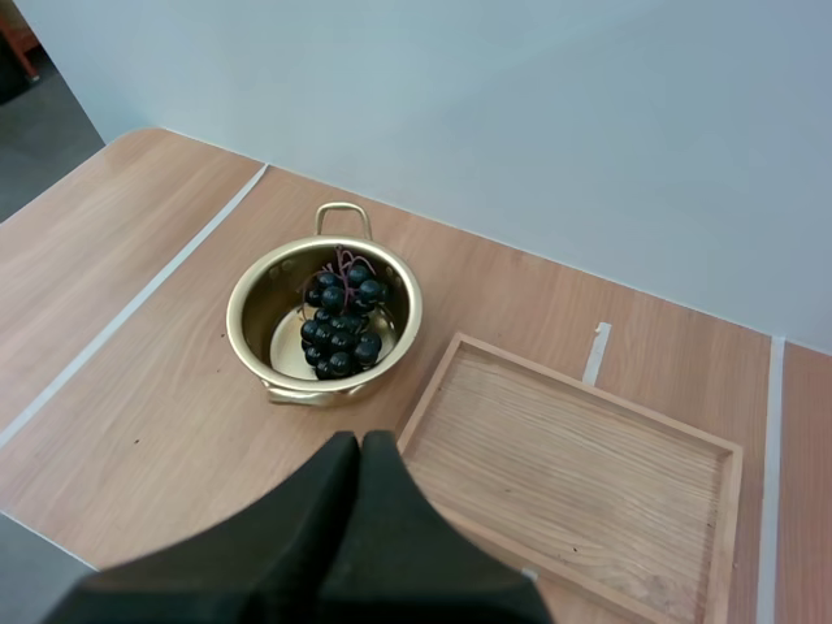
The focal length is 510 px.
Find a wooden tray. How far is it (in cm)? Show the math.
Position in the image: (590, 490)
Opposite edges: (409, 421), (732, 552)
Span in the image = √((732 - 409)² + (552 - 421)²) = 349 px
Real span ≈ 25.9 cm
Distance from the camera = focal length × real span / span in the image = 510 × 25.9 / 349 = 37.8 cm
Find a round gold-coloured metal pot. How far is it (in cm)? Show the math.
Position in the image: (264, 319)
Opposite edges: (252, 371), (398, 258)
Span in the image = √((398 - 252)² + (371 - 258)²) = 185 px
Real span ≈ 16.1 cm
Distance from the camera = focal length × real span / span in the image = 510 × 16.1 / 185 = 44.4 cm
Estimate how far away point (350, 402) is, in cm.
45.1
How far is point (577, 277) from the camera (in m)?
0.547
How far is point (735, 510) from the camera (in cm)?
38.4
